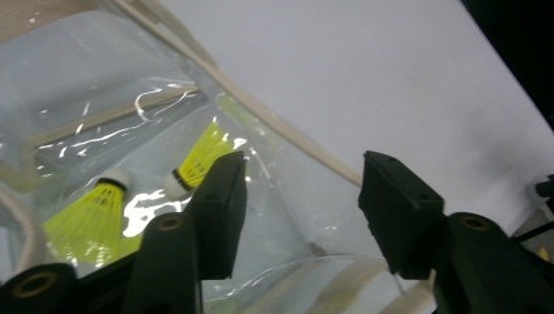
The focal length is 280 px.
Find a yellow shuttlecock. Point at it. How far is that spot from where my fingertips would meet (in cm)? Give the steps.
Where the fingertips would meet: at (301, 176), depth ≈ 11.4 cm
Yellow shuttlecock: at (212, 147), depth ≈ 29.0 cm
Forward = object depth - fingertip depth = 29.0 - 11.4 = 17.6 cm
Right of the fingertips ≈ -7.6 cm
Down from the fingertips ≈ -1.8 cm
Distance = sqrt(forward^2 + right^2 + down^2) = sqrt(17.6^2 + (-7.6)^2 + (-1.8)^2) = 19.3 cm
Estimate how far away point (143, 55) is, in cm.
32.7
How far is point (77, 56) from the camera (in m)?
0.301
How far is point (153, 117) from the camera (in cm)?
30.9
